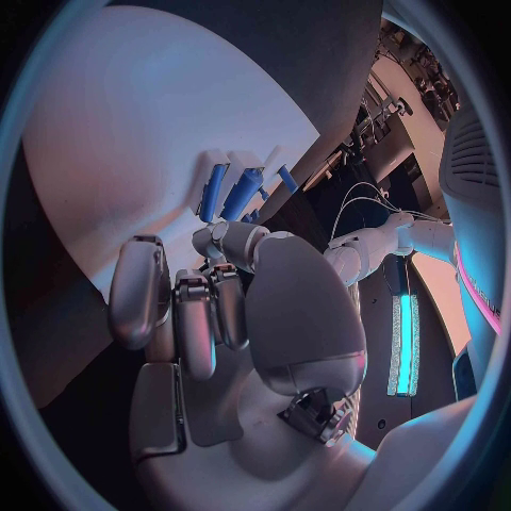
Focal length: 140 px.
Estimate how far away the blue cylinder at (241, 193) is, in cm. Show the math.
Real size ≈ 2.1 cm
Edge pixels: (232, 187), (250, 200)
Apparent size = √((250 - 232)² + (200 - 187)²) = 22 px
Depth = focal length × real size / apparent size = 140 × 2.1 / 22 = 13.4 cm
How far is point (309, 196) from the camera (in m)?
2.276
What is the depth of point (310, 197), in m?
2.275
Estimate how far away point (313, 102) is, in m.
0.137
